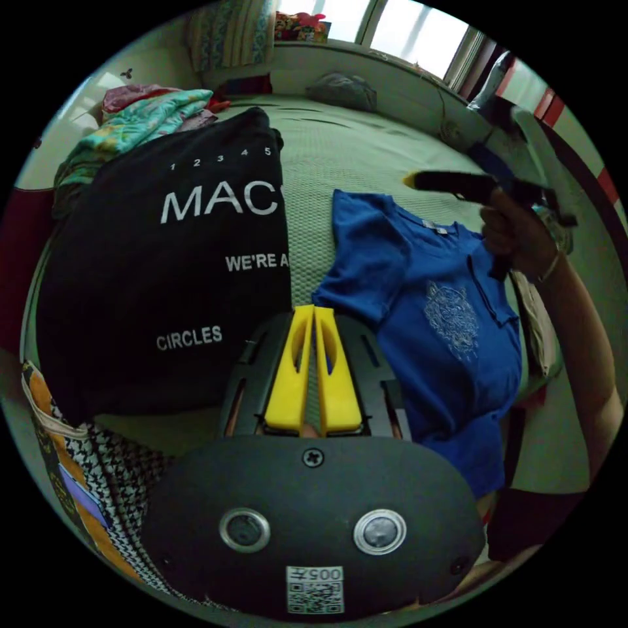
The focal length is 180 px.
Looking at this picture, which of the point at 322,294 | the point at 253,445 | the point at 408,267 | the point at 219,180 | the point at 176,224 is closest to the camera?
the point at 253,445

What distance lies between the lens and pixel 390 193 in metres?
0.429

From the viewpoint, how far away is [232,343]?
20.9 centimetres

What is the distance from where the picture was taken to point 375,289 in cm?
32.8

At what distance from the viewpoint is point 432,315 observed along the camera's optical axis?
0.346 meters

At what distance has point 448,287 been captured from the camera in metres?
0.371

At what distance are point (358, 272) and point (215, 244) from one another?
233 mm

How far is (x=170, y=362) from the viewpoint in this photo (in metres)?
0.172

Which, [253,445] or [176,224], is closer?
[253,445]

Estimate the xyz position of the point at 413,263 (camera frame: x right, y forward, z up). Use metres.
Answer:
(0.214, 0.365, 0.124)

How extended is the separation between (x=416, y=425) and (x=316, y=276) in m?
0.346

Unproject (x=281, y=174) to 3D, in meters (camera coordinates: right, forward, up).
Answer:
(-0.057, 0.237, 0.232)

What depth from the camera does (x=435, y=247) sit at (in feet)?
1.300

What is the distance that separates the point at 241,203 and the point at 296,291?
162 millimetres

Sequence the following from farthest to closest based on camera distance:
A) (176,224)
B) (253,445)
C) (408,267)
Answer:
(408,267) → (176,224) → (253,445)

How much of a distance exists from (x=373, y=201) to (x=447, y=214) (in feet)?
1.062

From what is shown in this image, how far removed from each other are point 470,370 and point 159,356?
55.2cm

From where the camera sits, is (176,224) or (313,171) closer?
(176,224)

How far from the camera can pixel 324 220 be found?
0.347 meters

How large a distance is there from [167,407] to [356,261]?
0.362 meters

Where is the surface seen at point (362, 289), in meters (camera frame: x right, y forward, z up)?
(0.081, 0.319, 0.055)

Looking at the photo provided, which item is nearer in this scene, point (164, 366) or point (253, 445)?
point (253, 445)

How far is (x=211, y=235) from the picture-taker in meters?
0.185
